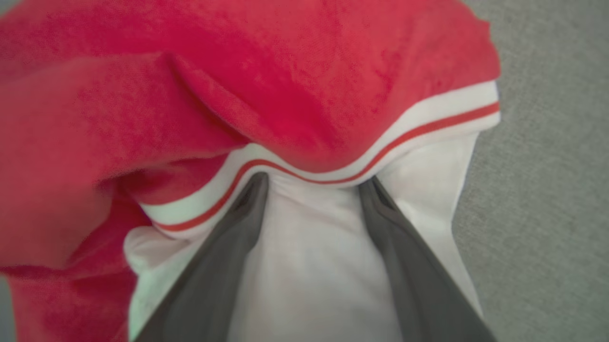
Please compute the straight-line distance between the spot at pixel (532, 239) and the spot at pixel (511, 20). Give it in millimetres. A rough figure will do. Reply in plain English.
That's roughly 79 millimetres.

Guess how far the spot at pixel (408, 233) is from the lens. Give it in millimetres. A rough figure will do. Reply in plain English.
Its depth is about 71 millimetres.

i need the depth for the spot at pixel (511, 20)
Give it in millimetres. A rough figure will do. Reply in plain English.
The spot at pixel (511, 20) sits about 80 millimetres away.

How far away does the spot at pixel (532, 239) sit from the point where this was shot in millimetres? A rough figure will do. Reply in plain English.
About 77 millimetres from the camera.

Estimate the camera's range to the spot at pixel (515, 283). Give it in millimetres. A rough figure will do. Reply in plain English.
I'd say 78 millimetres.

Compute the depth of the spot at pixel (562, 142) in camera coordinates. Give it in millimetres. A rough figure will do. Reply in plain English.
Approximately 77 millimetres.

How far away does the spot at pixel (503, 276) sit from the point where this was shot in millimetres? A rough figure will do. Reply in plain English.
78 millimetres from the camera.

